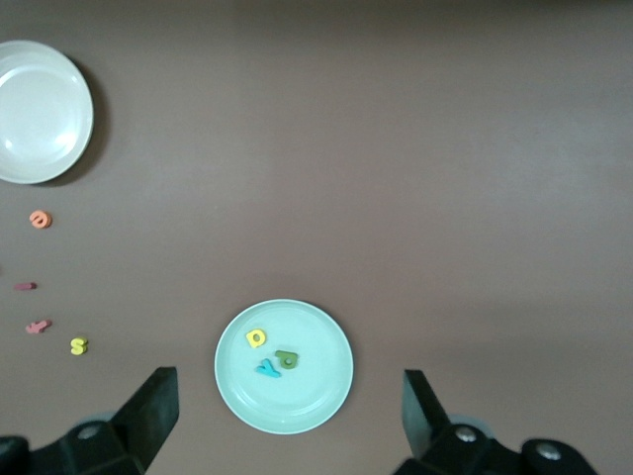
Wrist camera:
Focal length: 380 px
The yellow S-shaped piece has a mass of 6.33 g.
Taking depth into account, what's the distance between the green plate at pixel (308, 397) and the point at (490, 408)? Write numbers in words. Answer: twenty-seven centimetres
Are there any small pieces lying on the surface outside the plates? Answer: Yes, on the left.
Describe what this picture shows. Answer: Two black gripper fingers reach over a plain grey-brown surface with a white plate, a mint-green plate holding three small colourful letter-like pieces, and several more small pieces lying off to the left.
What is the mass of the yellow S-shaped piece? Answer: The yellow S-shaped piece has a mass of 6.33 g.
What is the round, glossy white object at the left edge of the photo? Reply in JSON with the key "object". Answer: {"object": "plate"}
